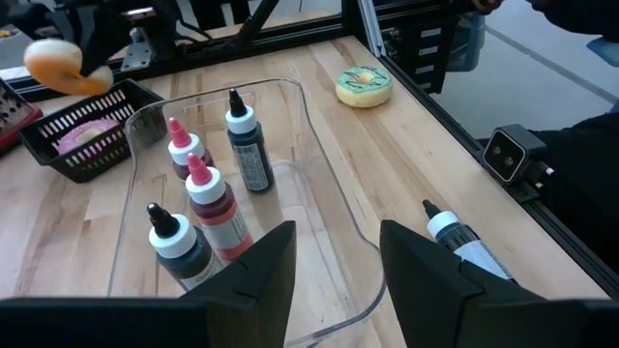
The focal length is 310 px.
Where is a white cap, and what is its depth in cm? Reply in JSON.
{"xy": [172, 246], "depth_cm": 20.6}
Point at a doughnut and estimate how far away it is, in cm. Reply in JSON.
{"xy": [364, 87], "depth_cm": 44.0}
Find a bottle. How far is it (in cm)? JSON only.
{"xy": [246, 135], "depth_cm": 29.9}
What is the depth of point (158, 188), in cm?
37.6
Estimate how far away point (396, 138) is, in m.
0.40
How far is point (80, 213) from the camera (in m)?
0.36
